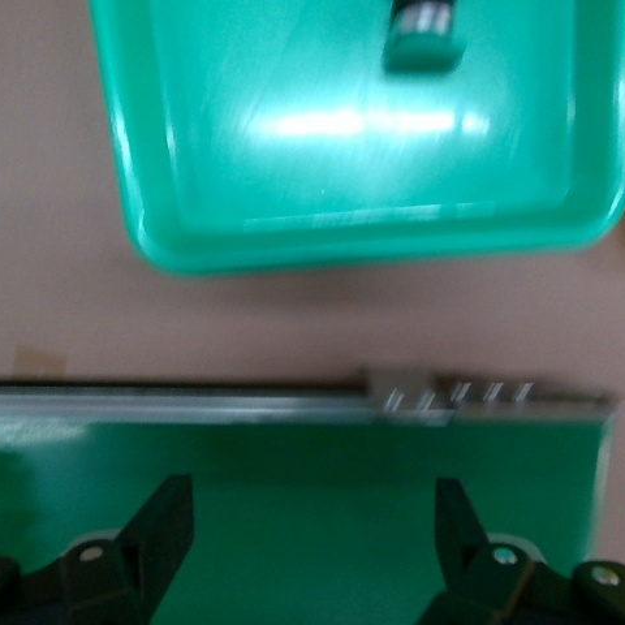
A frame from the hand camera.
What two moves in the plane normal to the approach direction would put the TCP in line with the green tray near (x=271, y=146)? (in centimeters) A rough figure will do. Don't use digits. Left: three centimetres, up: fourteen centimetres.
